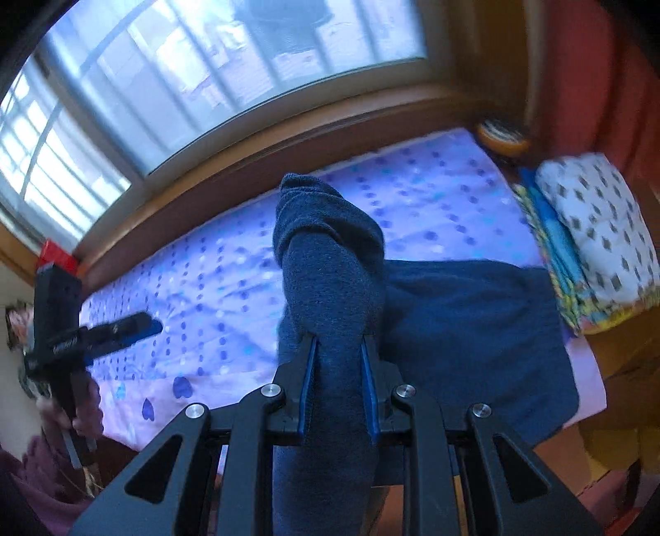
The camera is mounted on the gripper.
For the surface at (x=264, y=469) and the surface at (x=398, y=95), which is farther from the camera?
The surface at (x=398, y=95).

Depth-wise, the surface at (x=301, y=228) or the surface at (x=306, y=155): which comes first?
The surface at (x=301, y=228).

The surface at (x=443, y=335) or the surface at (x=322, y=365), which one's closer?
The surface at (x=322, y=365).

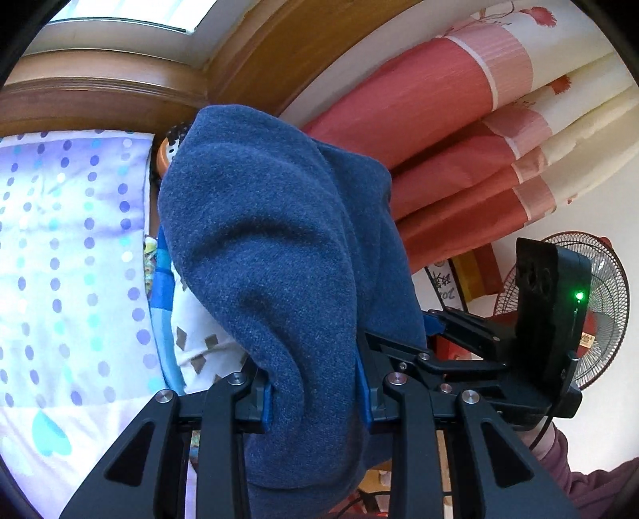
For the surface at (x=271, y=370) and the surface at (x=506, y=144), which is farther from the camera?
The surface at (x=506, y=144).

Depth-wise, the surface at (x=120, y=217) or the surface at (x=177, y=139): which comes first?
The surface at (x=120, y=217).

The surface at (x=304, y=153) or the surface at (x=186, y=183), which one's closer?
The surface at (x=186, y=183).

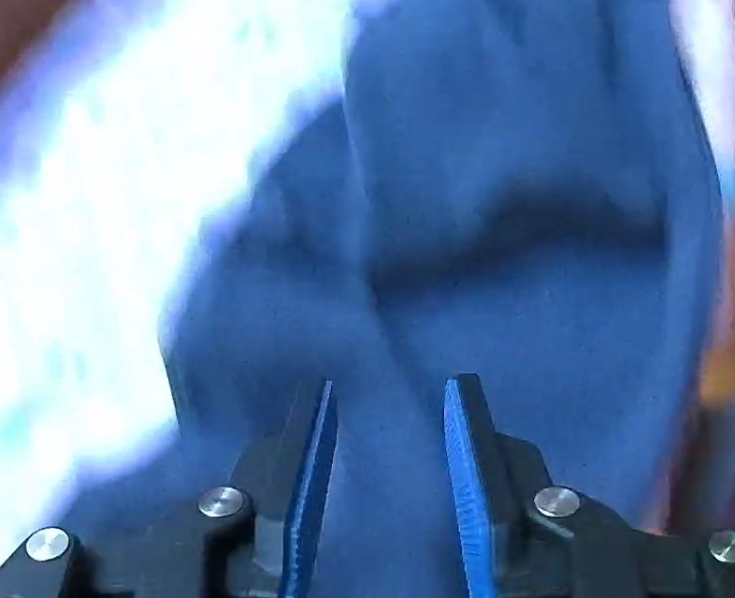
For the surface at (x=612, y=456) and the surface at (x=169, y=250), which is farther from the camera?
The surface at (x=169, y=250).

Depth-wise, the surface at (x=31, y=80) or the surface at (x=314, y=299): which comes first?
The surface at (x=314, y=299).

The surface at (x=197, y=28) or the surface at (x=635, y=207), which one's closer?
The surface at (x=635, y=207).

